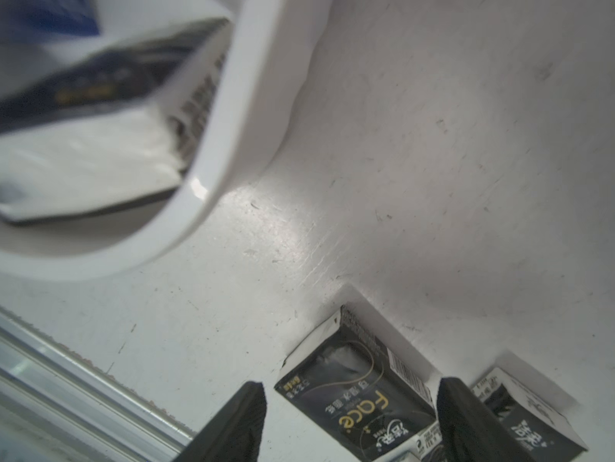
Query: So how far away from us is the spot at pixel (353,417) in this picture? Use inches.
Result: 4.6 in.
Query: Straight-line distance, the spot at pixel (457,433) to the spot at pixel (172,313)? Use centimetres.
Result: 13.2 cm.
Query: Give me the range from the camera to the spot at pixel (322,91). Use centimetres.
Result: 9.8 cm.
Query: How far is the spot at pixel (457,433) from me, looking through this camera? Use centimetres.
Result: 6.3 cm.
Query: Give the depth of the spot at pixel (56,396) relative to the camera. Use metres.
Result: 0.166 m.
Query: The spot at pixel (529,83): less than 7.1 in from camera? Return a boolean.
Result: True
